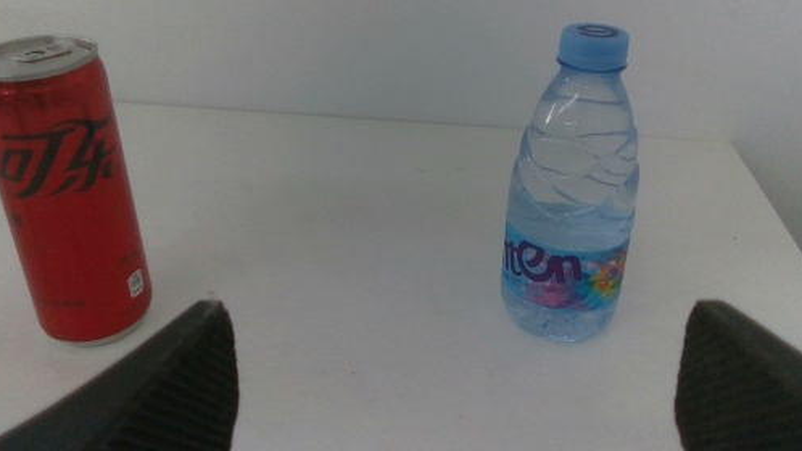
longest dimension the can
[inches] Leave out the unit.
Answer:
6.0
